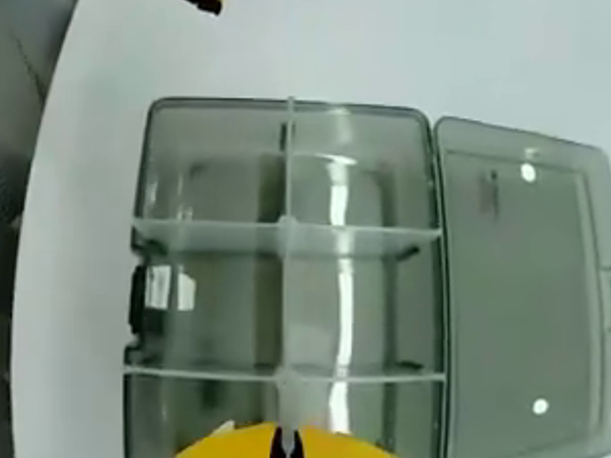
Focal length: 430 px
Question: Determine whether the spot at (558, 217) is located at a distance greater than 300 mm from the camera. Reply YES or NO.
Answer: NO.

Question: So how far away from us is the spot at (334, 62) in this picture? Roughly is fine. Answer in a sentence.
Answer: The distance from the camera to the spot at (334, 62) is 230 mm.

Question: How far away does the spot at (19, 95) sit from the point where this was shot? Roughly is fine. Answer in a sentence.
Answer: By my estimate, the spot at (19, 95) is 212 mm from the camera.

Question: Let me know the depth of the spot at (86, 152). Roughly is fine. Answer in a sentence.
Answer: The distance between the lens and the spot at (86, 152) is 205 mm.

